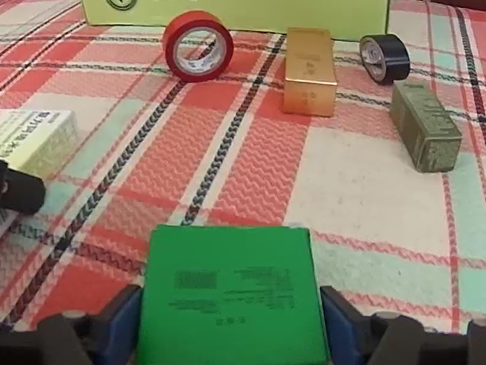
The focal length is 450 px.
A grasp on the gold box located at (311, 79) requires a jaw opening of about 3.0 centimetres.
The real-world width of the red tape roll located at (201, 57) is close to 4.5 centimetres.
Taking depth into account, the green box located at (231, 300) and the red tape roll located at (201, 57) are 20.5 centimetres apart.
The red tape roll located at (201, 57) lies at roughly 29.6 centimetres from the camera.
